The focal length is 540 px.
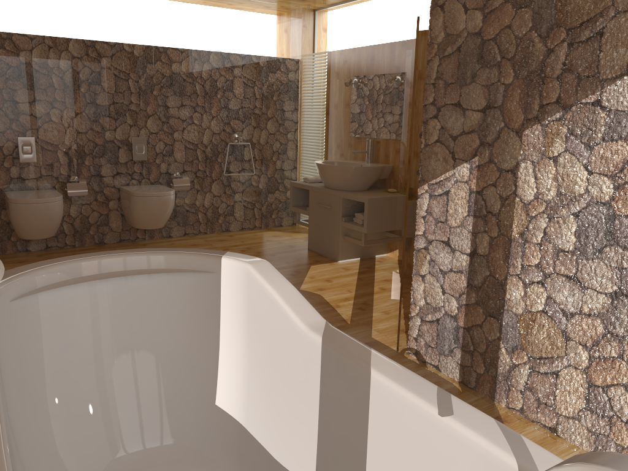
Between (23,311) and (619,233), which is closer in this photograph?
(23,311)

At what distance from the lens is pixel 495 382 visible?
2.23 meters

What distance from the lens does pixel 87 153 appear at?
180 inches

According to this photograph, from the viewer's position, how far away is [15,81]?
4184 millimetres

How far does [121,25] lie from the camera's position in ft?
14.8

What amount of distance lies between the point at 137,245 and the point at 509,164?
359 cm

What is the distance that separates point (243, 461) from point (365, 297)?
1992mm

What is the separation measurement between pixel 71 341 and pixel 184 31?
380 centimetres

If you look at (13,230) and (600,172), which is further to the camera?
(13,230)

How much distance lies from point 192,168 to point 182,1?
4.77 feet

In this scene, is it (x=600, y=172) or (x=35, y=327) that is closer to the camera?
(x=35, y=327)

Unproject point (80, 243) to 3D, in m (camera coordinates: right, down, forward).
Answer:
(-2.01, 0.07, 4.67)

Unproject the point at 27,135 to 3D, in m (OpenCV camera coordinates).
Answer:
(-2.26, -0.79, 4.30)

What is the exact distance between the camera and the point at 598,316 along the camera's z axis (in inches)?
72.1

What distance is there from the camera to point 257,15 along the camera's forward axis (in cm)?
514

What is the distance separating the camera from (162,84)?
479 cm

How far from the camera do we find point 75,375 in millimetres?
1681

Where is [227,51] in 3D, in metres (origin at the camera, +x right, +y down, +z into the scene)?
(-0.81, -1.71, 5.05)

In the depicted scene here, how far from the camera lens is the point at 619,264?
1758mm

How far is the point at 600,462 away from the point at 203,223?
5013 millimetres

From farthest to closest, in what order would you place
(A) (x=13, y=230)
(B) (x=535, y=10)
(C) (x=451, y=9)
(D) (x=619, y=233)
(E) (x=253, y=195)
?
(E) (x=253, y=195) > (A) (x=13, y=230) > (C) (x=451, y=9) > (B) (x=535, y=10) > (D) (x=619, y=233)

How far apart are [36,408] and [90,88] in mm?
3556

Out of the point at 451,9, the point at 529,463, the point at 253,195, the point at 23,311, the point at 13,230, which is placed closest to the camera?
the point at 529,463
